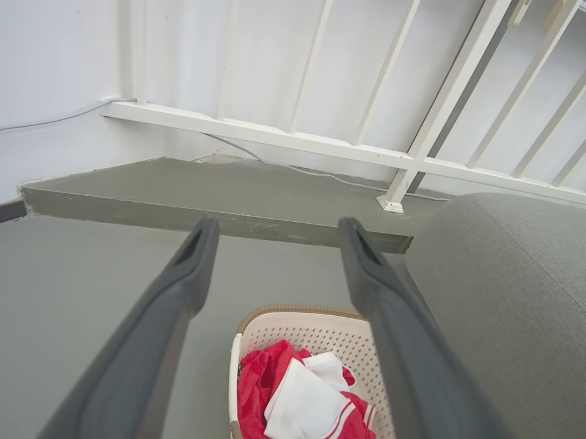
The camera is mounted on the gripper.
### The spot at (194, 400) and the spot at (254, 296): which of them is farther from the lens?
the spot at (254, 296)

### Locate the basket and estimate the distance from the camera (mm).
(306, 332), 528 mm

